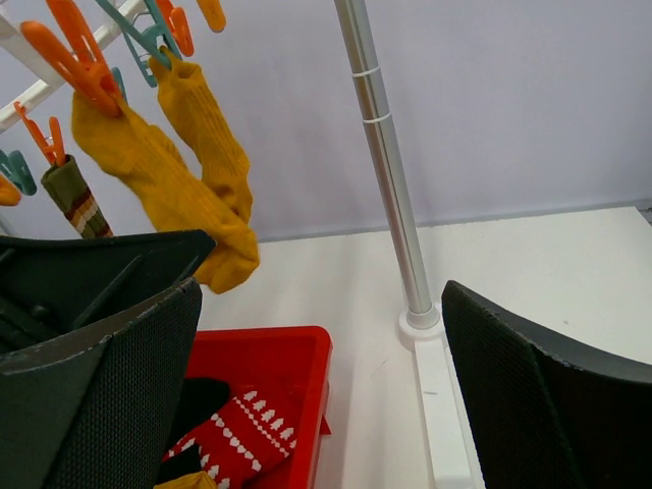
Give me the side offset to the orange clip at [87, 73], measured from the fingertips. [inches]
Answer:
left by 4.6
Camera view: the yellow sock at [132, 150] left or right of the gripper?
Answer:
left
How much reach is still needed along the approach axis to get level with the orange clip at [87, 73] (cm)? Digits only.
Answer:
10.8
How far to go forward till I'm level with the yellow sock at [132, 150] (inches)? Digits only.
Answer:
3.9
